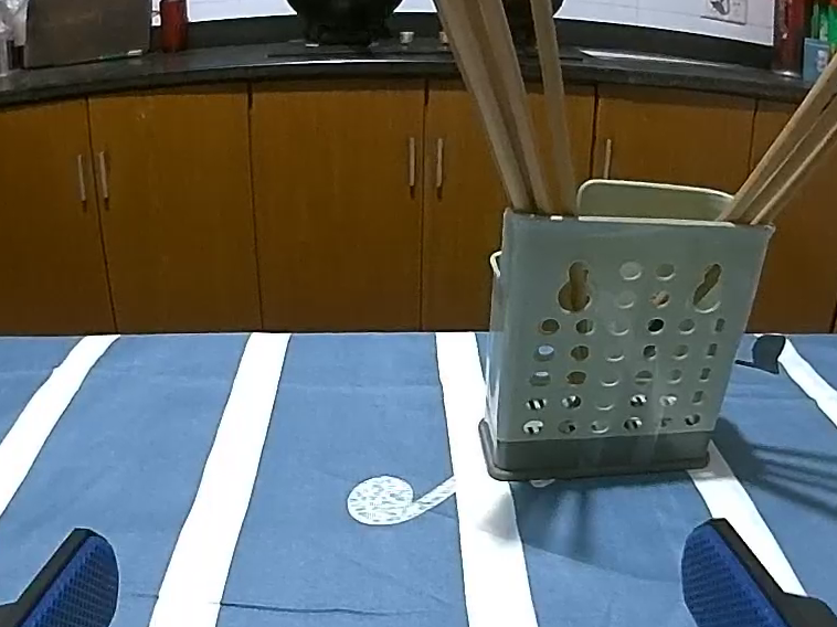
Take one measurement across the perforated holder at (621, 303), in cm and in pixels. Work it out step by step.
Real span ≈ 15.6 cm
Opposite edges: (619, 472), (635, 182)
Span in the image = √((635 − 619)² + (472 − 182)²) = 290 px
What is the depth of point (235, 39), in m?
1.815
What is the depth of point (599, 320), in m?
0.310
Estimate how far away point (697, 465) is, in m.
0.353
